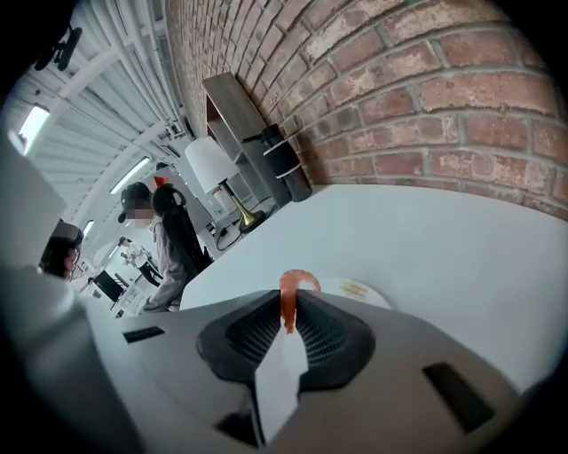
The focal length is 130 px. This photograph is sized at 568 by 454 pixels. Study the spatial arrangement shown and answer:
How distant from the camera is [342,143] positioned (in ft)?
0.972

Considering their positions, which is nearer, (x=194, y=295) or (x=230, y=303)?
(x=230, y=303)

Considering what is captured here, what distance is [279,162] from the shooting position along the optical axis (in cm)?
37.8

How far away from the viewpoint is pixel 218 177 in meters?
0.400

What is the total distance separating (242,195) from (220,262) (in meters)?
1.037

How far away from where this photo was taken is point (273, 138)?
0.349 meters

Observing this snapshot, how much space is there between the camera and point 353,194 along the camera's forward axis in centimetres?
31.6

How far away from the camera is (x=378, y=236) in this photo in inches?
7.42

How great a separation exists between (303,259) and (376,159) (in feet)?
0.900

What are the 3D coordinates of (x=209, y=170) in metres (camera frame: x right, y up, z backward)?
(-0.257, 0.184, -0.393)

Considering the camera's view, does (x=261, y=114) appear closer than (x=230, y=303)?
No

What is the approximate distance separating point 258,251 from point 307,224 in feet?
0.464

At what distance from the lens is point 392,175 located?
24.3 cm

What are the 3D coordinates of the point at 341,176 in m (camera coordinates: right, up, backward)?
(0.167, 0.149, -0.377)

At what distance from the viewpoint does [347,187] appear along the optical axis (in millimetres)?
360

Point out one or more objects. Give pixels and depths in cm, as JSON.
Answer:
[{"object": "small orange shrimp", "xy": [291, 293], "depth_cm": 10.2}, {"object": "plate", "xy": [350, 292], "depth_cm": 13.6}]

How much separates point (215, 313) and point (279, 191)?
1.704ft

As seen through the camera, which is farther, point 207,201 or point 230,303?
point 207,201
